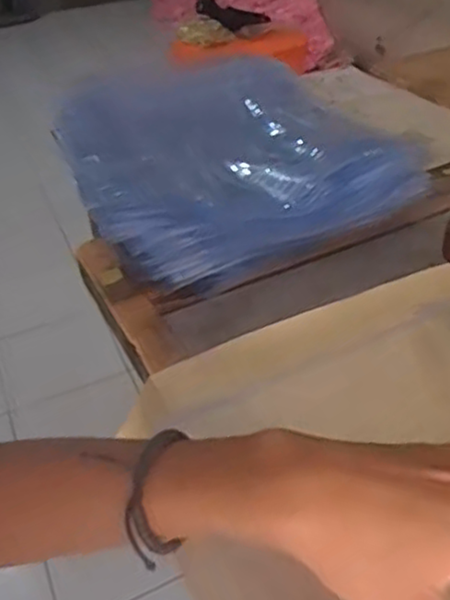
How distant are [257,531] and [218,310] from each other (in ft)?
0.92

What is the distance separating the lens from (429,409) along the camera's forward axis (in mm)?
460

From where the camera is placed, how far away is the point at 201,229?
0.58 m

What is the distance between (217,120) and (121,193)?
0.23 meters

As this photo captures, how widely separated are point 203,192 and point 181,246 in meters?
0.07

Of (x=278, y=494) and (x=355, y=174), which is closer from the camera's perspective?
(x=278, y=494)

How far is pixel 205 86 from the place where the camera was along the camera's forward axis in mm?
836

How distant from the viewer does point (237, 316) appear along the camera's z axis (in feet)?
1.90

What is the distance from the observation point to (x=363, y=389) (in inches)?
18.88

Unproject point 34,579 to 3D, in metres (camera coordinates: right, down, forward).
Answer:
(-0.345, 0.504, 1.384)

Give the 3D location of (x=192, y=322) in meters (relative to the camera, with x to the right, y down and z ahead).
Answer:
(-0.026, 0.017, 0.581)

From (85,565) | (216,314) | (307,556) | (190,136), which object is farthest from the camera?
(85,565)

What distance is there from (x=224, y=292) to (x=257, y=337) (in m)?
0.08

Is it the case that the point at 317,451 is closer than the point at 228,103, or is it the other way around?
the point at 317,451

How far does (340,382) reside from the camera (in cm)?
48.9

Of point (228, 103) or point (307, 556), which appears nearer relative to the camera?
point (307, 556)

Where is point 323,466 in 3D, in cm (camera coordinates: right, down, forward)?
(4.5, 7.4, 32.6)

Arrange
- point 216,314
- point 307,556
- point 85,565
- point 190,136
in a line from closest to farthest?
point 307,556, point 216,314, point 190,136, point 85,565

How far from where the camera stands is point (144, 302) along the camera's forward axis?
0.61 m

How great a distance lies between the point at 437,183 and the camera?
0.73 meters

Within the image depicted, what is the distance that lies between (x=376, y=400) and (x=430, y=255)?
222 millimetres

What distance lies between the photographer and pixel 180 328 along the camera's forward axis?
58.1cm

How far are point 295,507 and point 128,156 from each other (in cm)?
48.3
